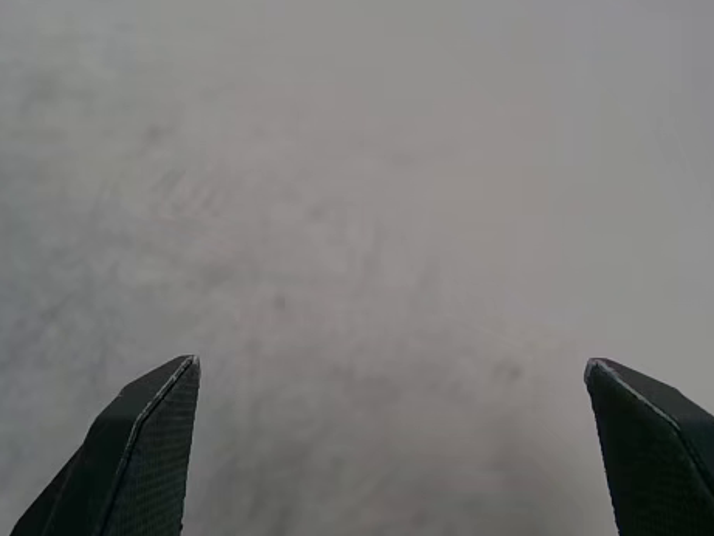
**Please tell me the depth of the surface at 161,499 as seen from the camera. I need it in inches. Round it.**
Around 3 inches.

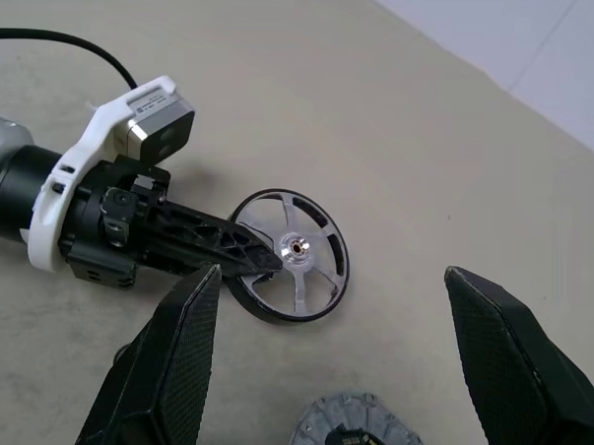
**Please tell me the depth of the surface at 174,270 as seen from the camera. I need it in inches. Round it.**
Around 8 inches.

